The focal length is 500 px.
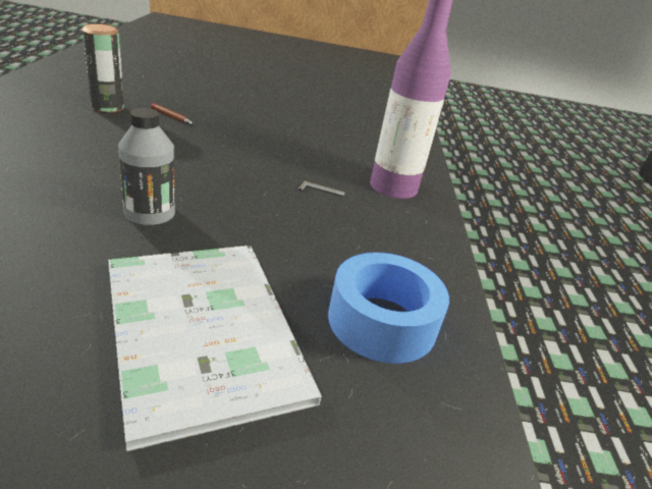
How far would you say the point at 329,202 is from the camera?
2.366ft

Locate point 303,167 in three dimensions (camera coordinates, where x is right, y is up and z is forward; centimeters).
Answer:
(-3.7, 12.3, 80.3)

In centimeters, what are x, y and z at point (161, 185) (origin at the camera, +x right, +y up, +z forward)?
(-19.2, 6.8, 58.6)

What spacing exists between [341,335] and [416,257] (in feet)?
0.631

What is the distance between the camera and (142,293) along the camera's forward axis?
19.20 inches

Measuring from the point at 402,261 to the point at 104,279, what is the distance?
0.310 metres

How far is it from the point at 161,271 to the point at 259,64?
34.56 inches

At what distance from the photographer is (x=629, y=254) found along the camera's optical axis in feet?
8.275

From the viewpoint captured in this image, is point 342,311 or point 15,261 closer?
point 342,311

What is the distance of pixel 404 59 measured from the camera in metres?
0.674

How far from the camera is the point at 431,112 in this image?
695 mm

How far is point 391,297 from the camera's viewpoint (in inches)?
21.74

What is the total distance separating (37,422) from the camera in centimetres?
37.3

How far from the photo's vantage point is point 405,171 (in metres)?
0.740

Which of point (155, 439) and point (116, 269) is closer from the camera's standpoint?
point (155, 439)

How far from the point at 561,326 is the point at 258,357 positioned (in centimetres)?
181.2

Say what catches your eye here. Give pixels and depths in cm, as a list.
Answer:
- book (202, 345): 44.4 cm
- can (104, 67): 81.9 cm
- bottle (147, 170): 56.7 cm

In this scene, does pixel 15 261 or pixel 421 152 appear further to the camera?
pixel 421 152
